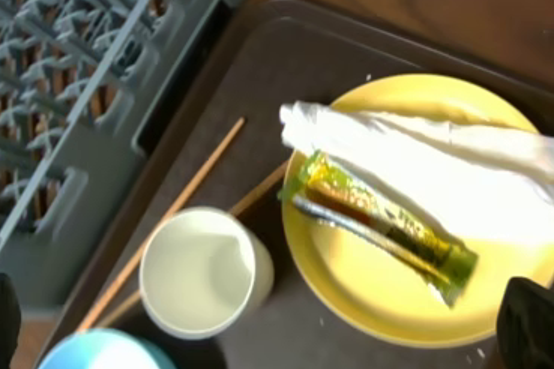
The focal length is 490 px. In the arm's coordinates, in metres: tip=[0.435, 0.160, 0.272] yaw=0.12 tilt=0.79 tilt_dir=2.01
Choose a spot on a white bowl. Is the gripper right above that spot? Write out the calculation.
White bowl: at (204, 264)
Spot straight below the gripper: (368, 303)
Offset right in the picture ≈ -0.108 m
Offset up in the picture ≈ 0.026 m
Picture right, in the arm's axes = (cos(yaw), sin(yaw)) = (cos(0.12), sin(0.12)) = (0.993, 0.120)
Picture up, in the arm's axes = (-sin(yaw), cos(yaw)) = (-0.120, 0.993)
Move = offset right * picture right + offset up * picture up = -0.108 * (0.993, 0.120) + 0.026 * (-0.120, 0.993) = (-0.110, 0.013) m
Goal = tip + move = (0.435, 0.160) + (-0.110, 0.013) = (0.325, 0.173) m
Length of the move = sqrt((-0.110)^2 + 0.013^2) = 0.111 m
Lined up (within 0.02 m)? 0.111 >= 0.02, so no
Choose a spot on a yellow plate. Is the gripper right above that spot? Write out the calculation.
Yellow plate: at (368, 287)
Spot straight below the gripper: (368, 303)
Offset right in the picture ≈ 0.001 m
Offset up in the picture ≈ 0.011 m
Picture right, in the arm's axes = (cos(yaw), sin(yaw)) = (cos(0.12), sin(0.12)) = (0.993, 0.120)
Picture up, in the arm's axes = (-sin(yaw), cos(yaw)) = (-0.120, 0.993)
Move = offset right * picture right + offset up * picture up = 0.001 * (0.993, 0.120) + 0.011 * (-0.120, 0.993) = (0.000, 0.011) m
Goal = tip + move = (0.435, 0.160) + (0.000, 0.011) = (0.435, 0.171) m
Length of the move = sqrt(0.000^2 + 0.011^2) = 0.011 m
Lined up (within 0.02 m)? 0.011 < 0.02, so yes
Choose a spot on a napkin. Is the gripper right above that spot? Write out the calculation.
Napkin: at (472, 173)
Spot straight below the gripper: (368, 303)
Offset right in the picture ≈ 0.078 m
Offset up in the picture ≈ 0.087 m
Picture right, in the arm's axes = (cos(yaw), sin(yaw)) = (cos(0.12), sin(0.12)) = (0.993, 0.120)
Picture up, in the arm's axes = (-sin(yaw), cos(yaw)) = (-0.120, 0.993)
Move = offset right * picture right + offset up * picture up = 0.078 * (0.993, 0.120) + 0.087 * (-0.120, 0.993) = (0.067, 0.096) m
Goal = tip + move = (0.435, 0.160) + (0.067, 0.096) = (0.502, 0.256) m
Length of the move = sqrt(0.067^2 + 0.096^2) = 0.117 m
Lined up (within 0.02 m)? 0.117 >= 0.02, so no
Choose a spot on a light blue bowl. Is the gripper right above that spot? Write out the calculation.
Light blue bowl: at (101, 359)
Spot straight below the gripper: (368, 303)
Offset right in the picture ≈ -0.204 m
Offset up in the picture ≈ -0.043 m
Picture right, in the arm's axes = (cos(yaw), sin(yaw)) = (cos(0.12), sin(0.12)) = (0.993, 0.120)
Picture up, in the arm's axes = (-sin(yaw), cos(yaw)) = (-0.120, 0.993)
Move = offset right * picture right + offset up * picture up = -0.204 * (0.993, 0.120) + (-0.043) * (-0.120, 0.993) = (-0.197, -0.067) m
Goal = tip + move = (0.435, 0.160) + (-0.197, -0.067) = (0.238, 0.093) m
Length of the move = sqrt((-0.197)^2 + (-0.067)^2) = 0.208 m
Lined up (within 0.02 m)? 0.208 >= 0.02, so no
